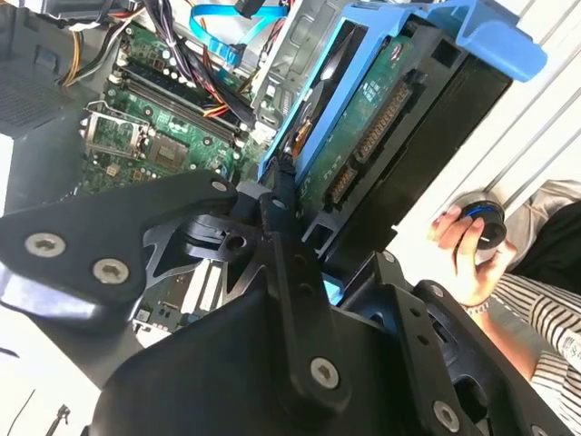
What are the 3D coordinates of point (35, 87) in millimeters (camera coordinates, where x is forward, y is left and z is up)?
(364, 258, 132)

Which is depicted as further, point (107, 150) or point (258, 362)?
point (107, 150)

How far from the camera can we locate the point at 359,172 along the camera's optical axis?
0.119 meters

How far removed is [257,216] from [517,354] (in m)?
0.708

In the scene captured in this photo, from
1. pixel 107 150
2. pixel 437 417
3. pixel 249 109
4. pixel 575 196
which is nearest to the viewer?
pixel 437 417

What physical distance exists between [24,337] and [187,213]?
4.4 centimetres

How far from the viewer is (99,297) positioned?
6.1 centimetres

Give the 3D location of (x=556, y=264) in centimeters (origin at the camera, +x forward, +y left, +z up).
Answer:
(71.8, -54.1, -9.8)

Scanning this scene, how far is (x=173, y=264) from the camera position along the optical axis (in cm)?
10.1

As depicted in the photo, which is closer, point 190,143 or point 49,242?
point 49,242

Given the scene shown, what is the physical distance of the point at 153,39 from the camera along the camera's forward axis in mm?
377

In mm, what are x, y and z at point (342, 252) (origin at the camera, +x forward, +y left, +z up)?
(126, -19, -13)

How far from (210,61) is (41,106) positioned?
0.551ft

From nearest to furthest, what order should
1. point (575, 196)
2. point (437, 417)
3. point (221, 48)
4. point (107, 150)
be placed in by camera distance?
point (437, 417) < point (221, 48) < point (107, 150) < point (575, 196)

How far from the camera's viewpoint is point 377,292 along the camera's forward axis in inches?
4.10

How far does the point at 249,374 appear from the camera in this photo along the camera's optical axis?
0.209 feet

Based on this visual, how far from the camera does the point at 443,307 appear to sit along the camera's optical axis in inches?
4.28

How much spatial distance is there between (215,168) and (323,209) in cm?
34.9

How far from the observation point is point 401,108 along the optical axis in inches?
4.23

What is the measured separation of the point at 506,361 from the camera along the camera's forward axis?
0.308 feet

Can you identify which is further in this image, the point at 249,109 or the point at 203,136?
the point at 203,136

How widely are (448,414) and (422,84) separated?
8.3cm

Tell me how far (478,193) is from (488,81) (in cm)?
42.7
